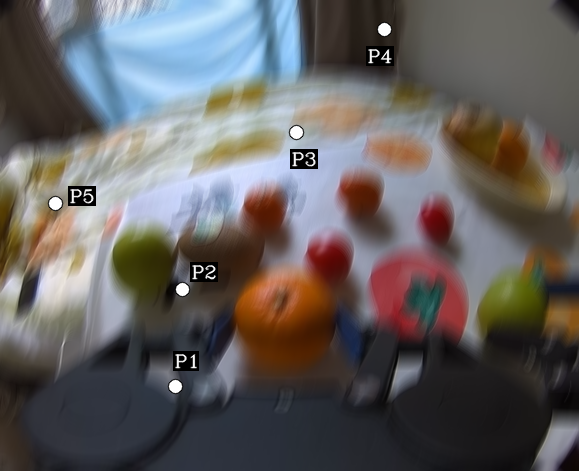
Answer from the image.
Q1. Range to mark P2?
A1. 202mm

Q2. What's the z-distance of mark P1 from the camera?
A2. 148mm

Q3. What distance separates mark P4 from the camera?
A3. 1002mm

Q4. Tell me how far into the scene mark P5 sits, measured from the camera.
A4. 654mm

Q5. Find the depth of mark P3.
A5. 710mm

